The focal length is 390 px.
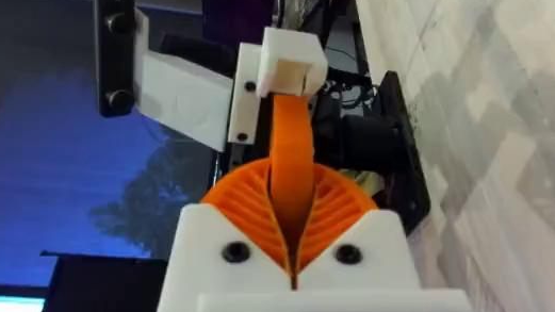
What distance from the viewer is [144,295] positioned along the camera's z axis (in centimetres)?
168.9

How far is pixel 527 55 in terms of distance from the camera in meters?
0.26

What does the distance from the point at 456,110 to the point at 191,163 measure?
7.294 ft

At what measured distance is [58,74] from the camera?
260.6cm

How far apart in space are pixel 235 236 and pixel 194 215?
0.059 feet

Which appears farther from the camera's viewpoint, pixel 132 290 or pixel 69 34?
pixel 69 34

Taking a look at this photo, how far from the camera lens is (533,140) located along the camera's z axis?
24.9 cm

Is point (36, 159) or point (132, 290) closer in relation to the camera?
point (132, 290)

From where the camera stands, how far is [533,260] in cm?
24.1

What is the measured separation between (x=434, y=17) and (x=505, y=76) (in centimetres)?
14.3

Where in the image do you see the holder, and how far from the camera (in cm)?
(294, 61), 23.3 cm

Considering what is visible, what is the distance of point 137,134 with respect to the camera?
97.85 inches

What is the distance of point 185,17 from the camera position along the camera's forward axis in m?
3.08

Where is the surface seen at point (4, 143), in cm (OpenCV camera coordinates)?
(-161.1, -7.6, 231.9)

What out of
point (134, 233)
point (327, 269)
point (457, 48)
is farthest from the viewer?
point (134, 233)

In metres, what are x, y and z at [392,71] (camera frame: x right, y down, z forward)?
(0.142, -0.104, 0.476)

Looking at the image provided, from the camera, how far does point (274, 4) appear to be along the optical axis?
5.994 feet

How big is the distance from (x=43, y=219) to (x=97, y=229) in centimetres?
29.2
